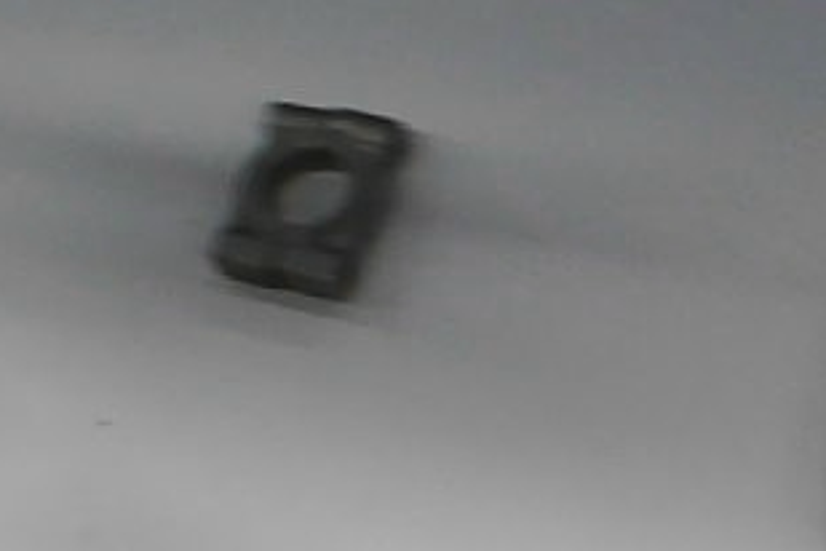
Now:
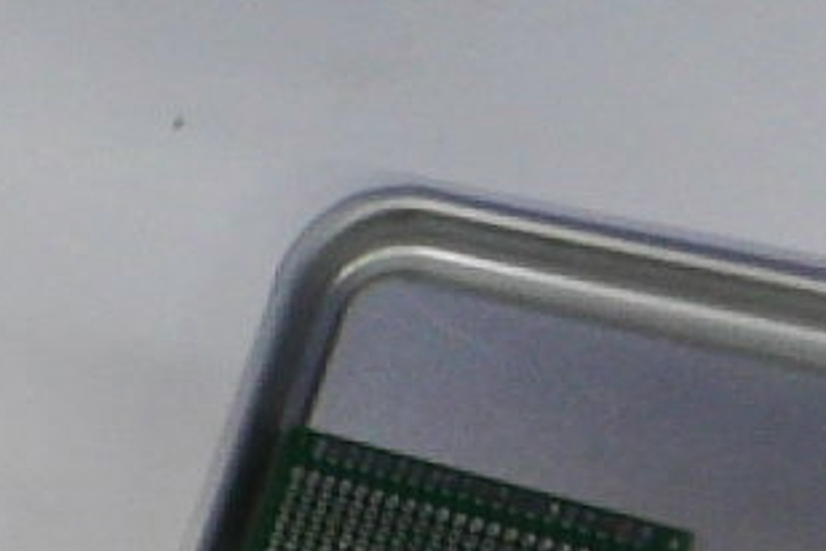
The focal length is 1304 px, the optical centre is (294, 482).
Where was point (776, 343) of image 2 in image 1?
out of view
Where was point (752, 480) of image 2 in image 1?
out of view
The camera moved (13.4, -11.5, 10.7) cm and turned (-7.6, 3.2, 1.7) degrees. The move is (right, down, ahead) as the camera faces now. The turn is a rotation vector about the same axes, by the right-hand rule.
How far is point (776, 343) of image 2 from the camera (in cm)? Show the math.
Same point in image 1: out of view, so can't triangulate
Depth ≈ 18.3 cm
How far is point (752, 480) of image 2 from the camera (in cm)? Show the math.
Same point in image 1: out of view, so can't triangulate
Depth ≈ 17.9 cm
